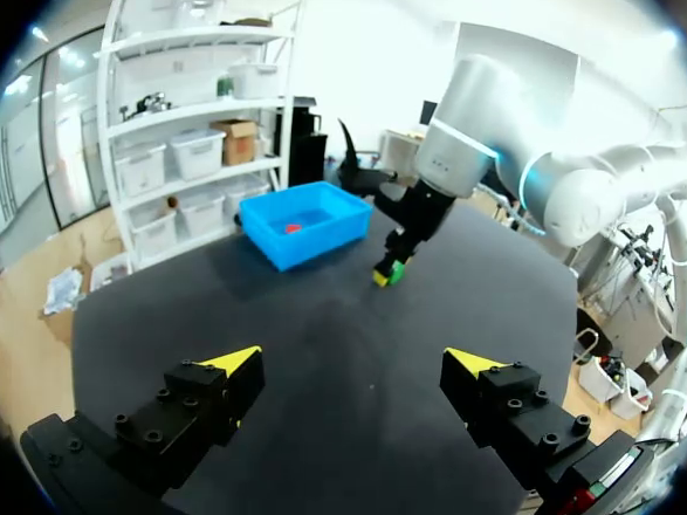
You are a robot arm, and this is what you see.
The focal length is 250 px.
Query: Not the pixel distance, the real one: how far is the surface at (x=458, y=192) from the surface at (x=464, y=450)?
Result: 32.5 centimetres.
Query: Compute the depth difference, the surface at (x=155, y=258) minus the surface at (x=465, y=299).
Result: 79.0 centimetres.
Query: Find the depth of the surface at (x=246, y=435).
Result: 20.1 centimetres.
Query: Depth to the surface at (x=458, y=192), please.
Result: 28.5 centimetres.
Query: Depth difference? the surface at (x=464, y=450) vs. the surface at (x=480, y=379).
Result: 12.9 centimetres.
Query: How far from the camera would you say the surface at (x=347, y=110) is?
Result: 220.7 centimetres.
